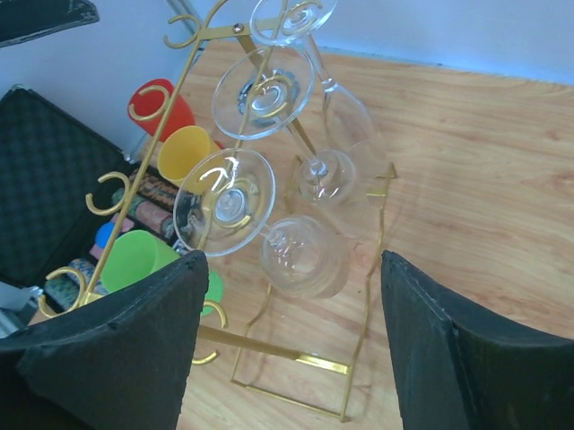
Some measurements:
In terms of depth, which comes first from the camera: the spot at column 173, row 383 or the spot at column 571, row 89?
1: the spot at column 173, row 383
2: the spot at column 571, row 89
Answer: 1
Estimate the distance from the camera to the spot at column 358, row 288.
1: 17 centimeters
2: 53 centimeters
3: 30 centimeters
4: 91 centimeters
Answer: 2
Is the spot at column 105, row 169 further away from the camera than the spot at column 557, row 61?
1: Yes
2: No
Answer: 1
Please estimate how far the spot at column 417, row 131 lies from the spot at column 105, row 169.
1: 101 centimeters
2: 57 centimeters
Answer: 2
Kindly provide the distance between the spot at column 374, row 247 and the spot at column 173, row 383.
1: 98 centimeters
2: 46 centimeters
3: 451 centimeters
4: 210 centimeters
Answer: 2
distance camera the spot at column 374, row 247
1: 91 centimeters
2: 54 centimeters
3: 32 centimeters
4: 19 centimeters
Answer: 2
